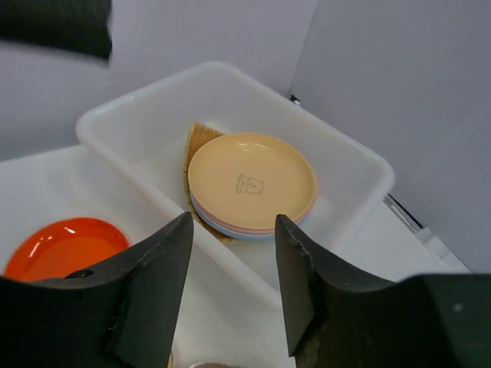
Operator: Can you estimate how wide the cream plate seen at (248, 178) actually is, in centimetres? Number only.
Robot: 19.6
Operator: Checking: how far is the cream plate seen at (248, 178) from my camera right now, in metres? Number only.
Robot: 0.487
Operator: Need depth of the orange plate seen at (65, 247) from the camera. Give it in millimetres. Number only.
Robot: 416
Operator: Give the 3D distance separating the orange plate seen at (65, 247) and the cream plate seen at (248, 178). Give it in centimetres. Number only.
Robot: 28.3
